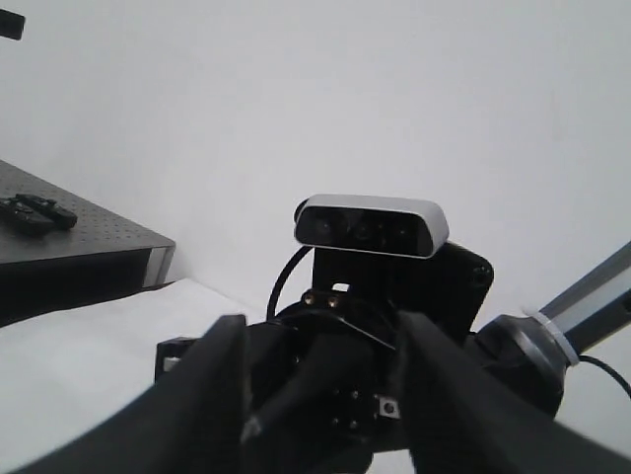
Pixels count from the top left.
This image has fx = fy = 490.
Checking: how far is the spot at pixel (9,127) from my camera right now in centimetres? 98.3 centimetres
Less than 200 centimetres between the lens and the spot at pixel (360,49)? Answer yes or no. yes
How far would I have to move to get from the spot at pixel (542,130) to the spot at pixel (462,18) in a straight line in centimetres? 19.9 centimetres
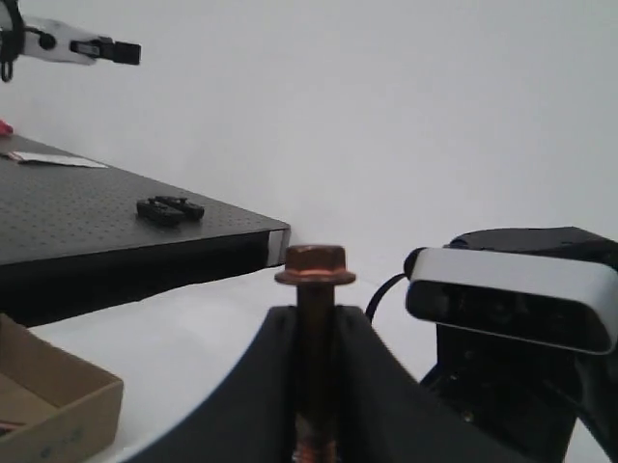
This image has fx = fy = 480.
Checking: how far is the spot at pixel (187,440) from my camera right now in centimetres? 6.4 centimetres
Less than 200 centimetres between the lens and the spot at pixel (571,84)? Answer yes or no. yes
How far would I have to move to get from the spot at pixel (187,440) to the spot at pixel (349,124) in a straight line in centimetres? 79.5 centimetres
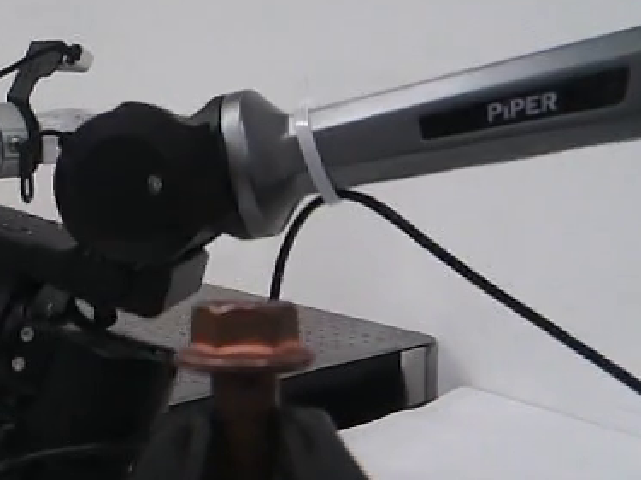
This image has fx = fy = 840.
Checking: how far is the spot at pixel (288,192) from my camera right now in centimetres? 36.5 centimetres
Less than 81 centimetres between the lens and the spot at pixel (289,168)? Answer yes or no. yes
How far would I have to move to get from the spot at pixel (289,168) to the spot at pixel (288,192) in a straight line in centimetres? 1.1 centimetres
